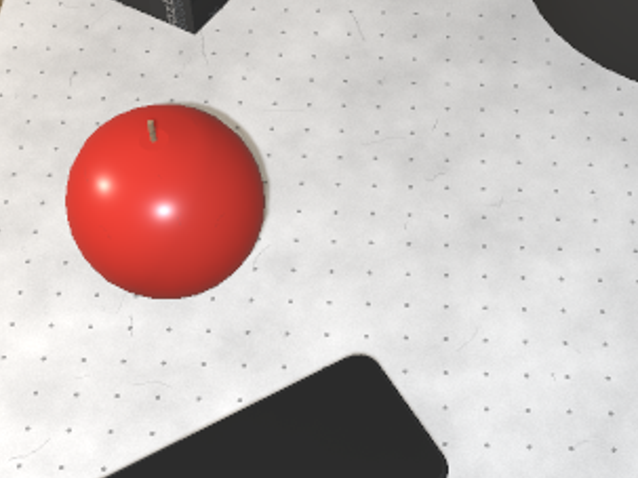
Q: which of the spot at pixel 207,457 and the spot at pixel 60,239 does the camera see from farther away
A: The spot at pixel 60,239.
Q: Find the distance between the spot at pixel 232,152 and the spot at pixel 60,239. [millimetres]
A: 108 mm.
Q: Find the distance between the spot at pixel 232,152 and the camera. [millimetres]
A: 516 mm.
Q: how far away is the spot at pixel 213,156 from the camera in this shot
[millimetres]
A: 508 mm.
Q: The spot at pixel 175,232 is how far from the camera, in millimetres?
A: 499 mm.
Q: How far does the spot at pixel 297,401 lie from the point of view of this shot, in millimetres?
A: 509 mm.
